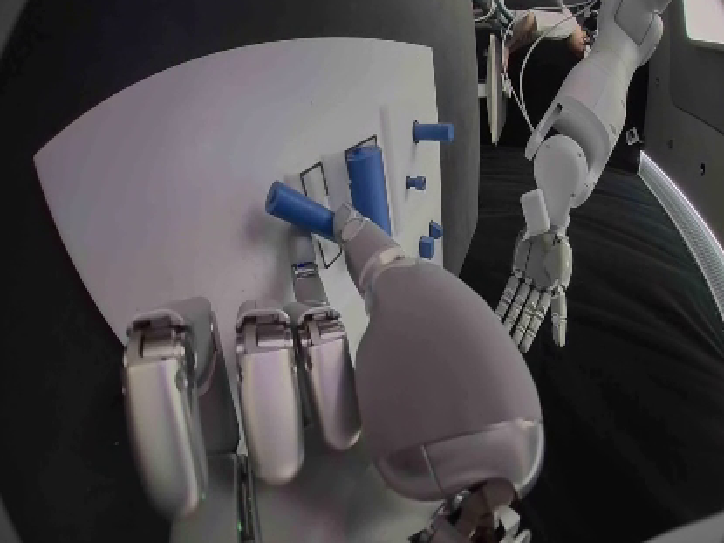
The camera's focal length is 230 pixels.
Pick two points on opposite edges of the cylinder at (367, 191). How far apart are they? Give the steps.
True size ≈ 2.5 cm
Opposite edges: (351, 194), (385, 189)
Size in the image = √((385 − 351)² + (194 − 189)²) = 34 px
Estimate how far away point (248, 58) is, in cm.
9.7
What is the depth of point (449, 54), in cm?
33.7
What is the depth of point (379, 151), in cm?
15.5
